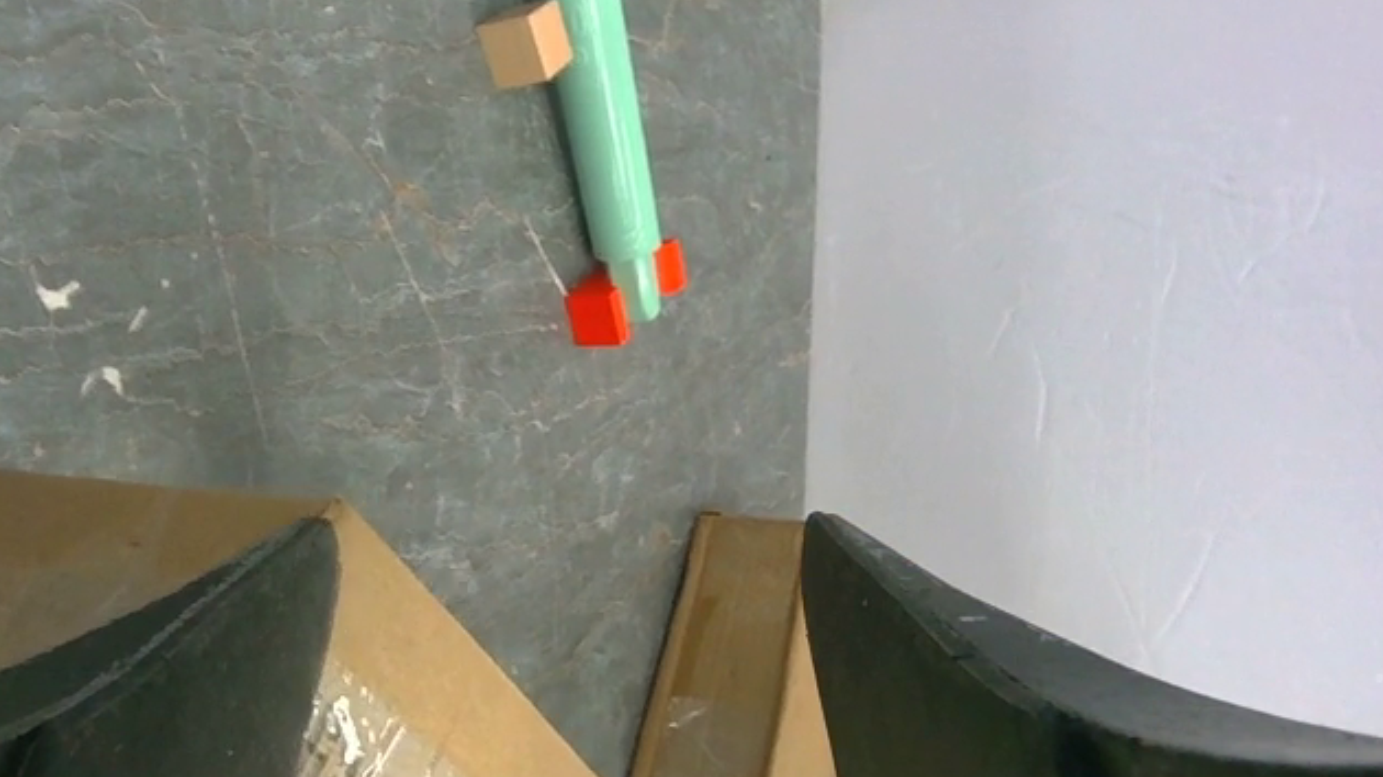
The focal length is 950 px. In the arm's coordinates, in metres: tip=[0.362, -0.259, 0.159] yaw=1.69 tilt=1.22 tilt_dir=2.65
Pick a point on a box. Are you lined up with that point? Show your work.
Box: pixel (732, 760)
Spot straight below the gripper: (37, 500)
Gap right in the picture ≈ 0.323 m
Gap up in the picture ≈ -0.154 m
Picture right, in the arm's axes = (cos(yaw), sin(yaw)) = (cos(1.69), sin(1.69)) = (-0.119, 0.993)
Picture up, in the arm's axes = (-sin(yaw), cos(yaw)) = (-0.993, -0.119)
Move = gap right * picture right + gap up * picture up = 0.323 * (-0.119, 0.993) + (-0.154) * (-0.993, -0.119) = (0.114, 0.339) m
New position = tip + move = (0.362, -0.259) + (0.114, 0.339) = (0.476, 0.080) m
Length of the move = sqrt(0.114^2 + 0.339^2) = 0.358 m
Lined up (within 0.02 m)? 0.358 >= 0.02, so no
